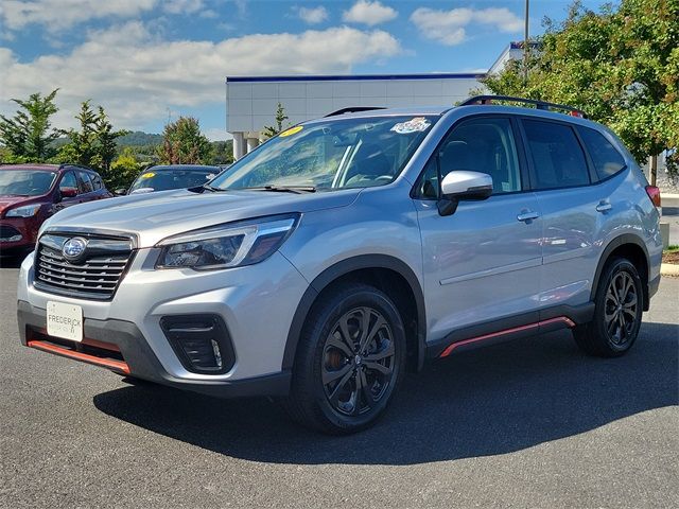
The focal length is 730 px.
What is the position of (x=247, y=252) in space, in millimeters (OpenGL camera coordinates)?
(-433, 8, -3438)

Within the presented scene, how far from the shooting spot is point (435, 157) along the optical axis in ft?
14.5

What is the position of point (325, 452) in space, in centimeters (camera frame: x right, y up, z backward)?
(-7, -99, -364)

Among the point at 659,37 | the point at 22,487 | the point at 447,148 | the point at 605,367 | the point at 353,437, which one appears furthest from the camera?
the point at 659,37

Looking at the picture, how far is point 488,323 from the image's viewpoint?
453 cm

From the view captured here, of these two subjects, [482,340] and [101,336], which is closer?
[101,336]

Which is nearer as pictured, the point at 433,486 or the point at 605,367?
the point at 433,486

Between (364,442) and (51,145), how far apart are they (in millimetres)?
32181

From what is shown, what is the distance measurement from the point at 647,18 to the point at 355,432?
432 inches

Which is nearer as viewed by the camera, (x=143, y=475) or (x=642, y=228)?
(x=143, y=475)

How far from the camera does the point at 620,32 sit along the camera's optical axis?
13.0 m

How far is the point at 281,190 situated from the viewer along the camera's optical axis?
13.9 ft

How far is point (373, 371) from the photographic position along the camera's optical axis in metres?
3.99

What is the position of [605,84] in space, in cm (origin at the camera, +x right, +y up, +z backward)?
(475, 304, -1302)

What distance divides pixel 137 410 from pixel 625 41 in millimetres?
11669

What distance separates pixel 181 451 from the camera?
11.9 ft

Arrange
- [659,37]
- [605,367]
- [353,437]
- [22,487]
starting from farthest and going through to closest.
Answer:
1. [659,37]
2. [605,367]
3. [353,437]
4. [22,487]

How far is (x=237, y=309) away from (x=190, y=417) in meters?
1.12

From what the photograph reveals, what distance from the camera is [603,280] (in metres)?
5.54

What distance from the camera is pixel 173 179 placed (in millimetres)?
12523

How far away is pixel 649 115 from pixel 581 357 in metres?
7.75

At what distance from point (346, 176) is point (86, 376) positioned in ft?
7.49

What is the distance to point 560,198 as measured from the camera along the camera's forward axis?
5098mm
